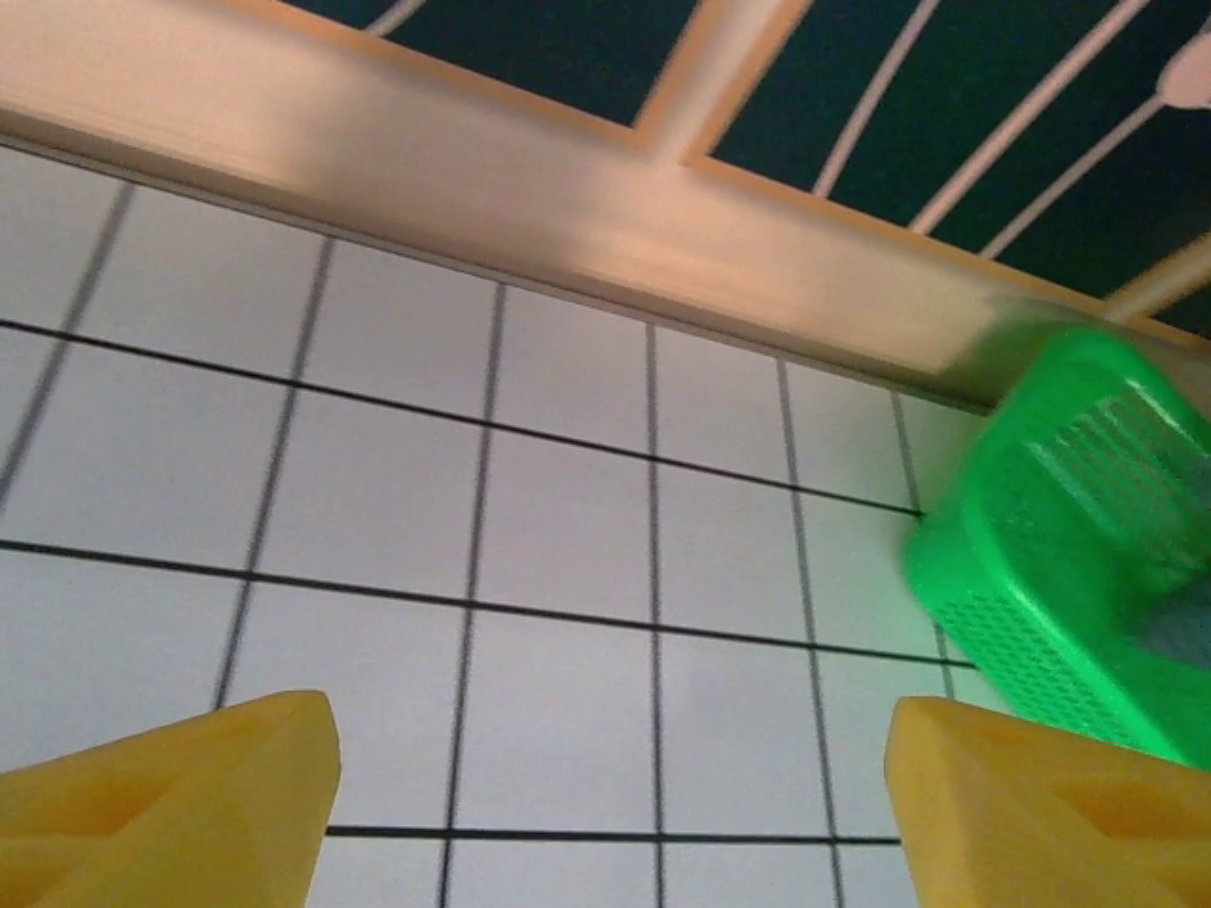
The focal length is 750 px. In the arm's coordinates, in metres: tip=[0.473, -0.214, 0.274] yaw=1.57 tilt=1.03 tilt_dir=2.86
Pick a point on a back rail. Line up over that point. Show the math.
Back rail: pixel (570, 210)
Spot straight below the gripper: (341, 825)
Offset right in the picture: about 0.067 m
Offset up in the picture: about 0.312 m
Picture right, in the arm's axes = (cos(yaw), sin(yaw)) = (cos(1.57), sin(1.57)) = (0.001, 1.000)
Picture up, in the arm's axes = (-sin(yaw), cos(yaw)) = (-1.000, 0.001)
Move = offset right * picture right + offset up * picture up = 0.067 * (0.001, 1.000) + 0.312 * (-1.000, 0.001) = (-0.312, 0.067) m
Target = tip + move = (0.473, -0.214) + (-0.312, 0.067) = (0.161, -0.147) m
Distance to move = sqrt((-0.312)^2 + 0.067^2) = 0.319 m
Already lined up (within 0.02 m)? 0.319 >= 0.02, so no
